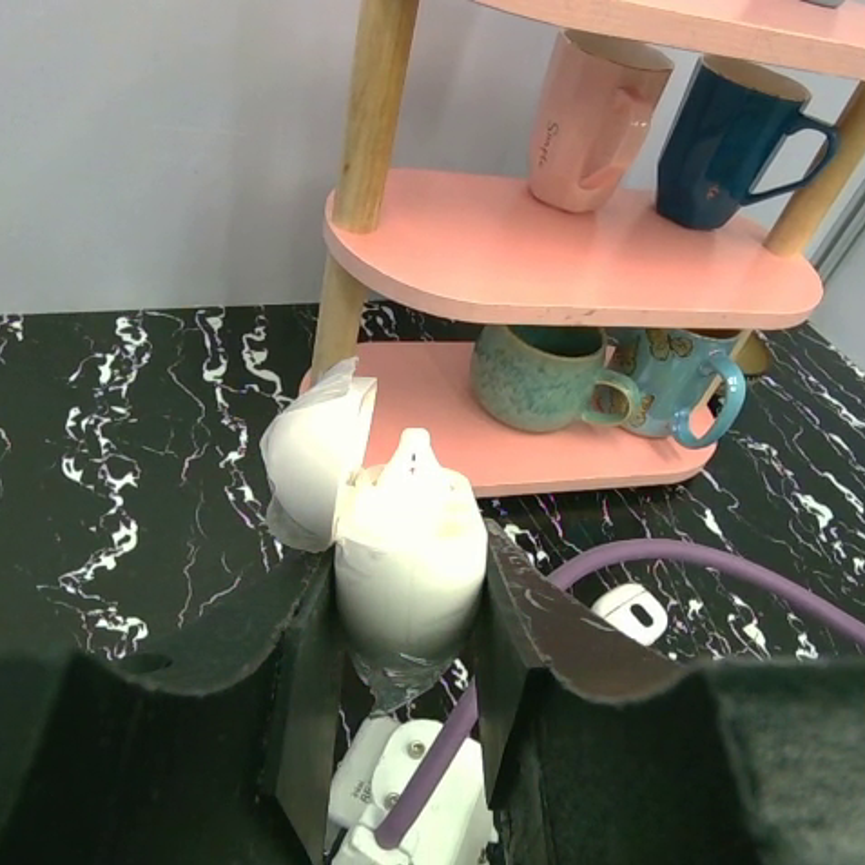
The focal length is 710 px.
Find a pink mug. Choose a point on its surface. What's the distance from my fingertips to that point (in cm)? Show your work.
Where the fingertips would meet: at (406, 533), depth ≈ 14.9 cm
Pink mug: at (604, 82), depth ≈ 46.1 cm
Ahead = object depth - fingertip depth = 46.1 - 14.9 = 31.2 cm
Right of the fingertips ≈ 12.6 cm
Down from the fingertips ≈ -25.5 cm
Straight-line distance = sqrt(ahead^2 + right^2 + down^2) = sqrt(31.2^2 + 12.6^2 + (-25.5)^2) = 42.2 cm
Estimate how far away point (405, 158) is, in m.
0.638
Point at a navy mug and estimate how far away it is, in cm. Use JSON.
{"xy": [742, 107], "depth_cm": 49.6}
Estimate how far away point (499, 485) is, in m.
0.557
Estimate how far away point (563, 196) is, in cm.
52.8
